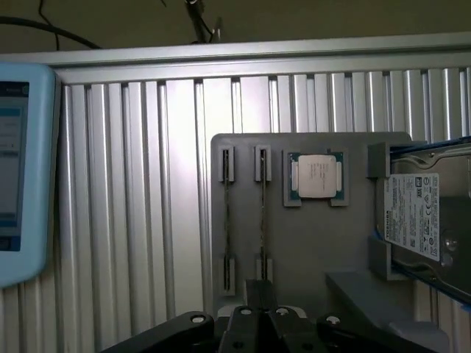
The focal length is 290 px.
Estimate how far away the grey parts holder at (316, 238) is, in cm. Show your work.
Actual size ≈ 18.9 cm
Edges: (310, 133), (310, 316)
Size in the image = 316 - 133 = 183 px
Depth = focal length * actual size / size in the image = 290 * 18.9 / 183 = 30.0 cm
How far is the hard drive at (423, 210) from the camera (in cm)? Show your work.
Actual size ≈ 10.5 cm
Edges: (423, 145), (423, 281)
Size in the image = 281 - 145 = 136 px
Depth = focal length * actual size / size in the image = 290 * 10.5 / 136 = 22.4 cm
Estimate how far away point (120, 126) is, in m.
0.309
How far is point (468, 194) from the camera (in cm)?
17.3
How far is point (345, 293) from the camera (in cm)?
24.1
